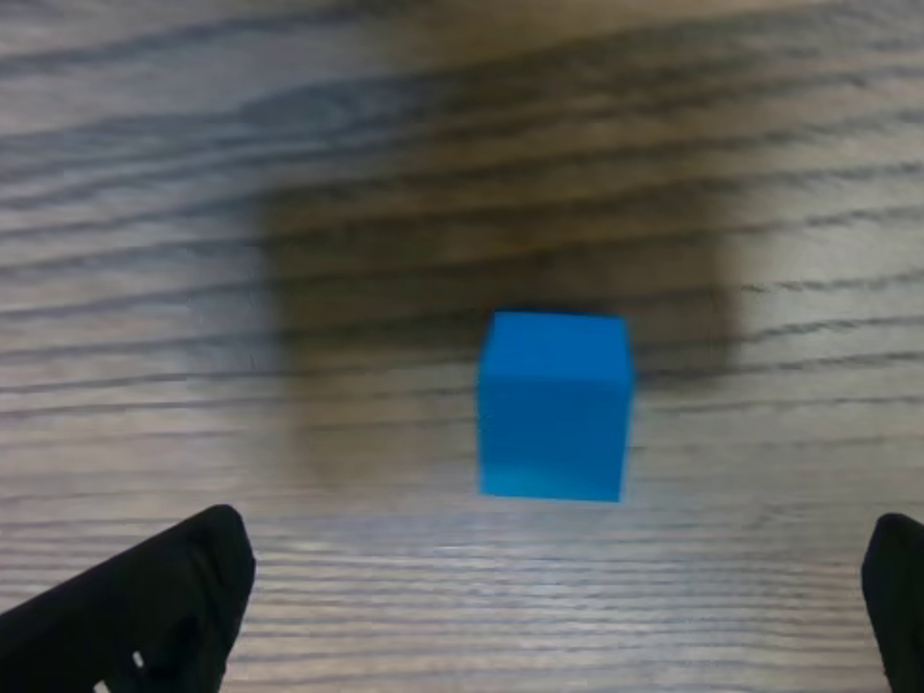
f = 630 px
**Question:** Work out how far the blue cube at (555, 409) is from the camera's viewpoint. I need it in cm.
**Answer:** Approximately 10.6 cm

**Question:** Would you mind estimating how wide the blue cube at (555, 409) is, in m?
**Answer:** Approximately 0.026 m

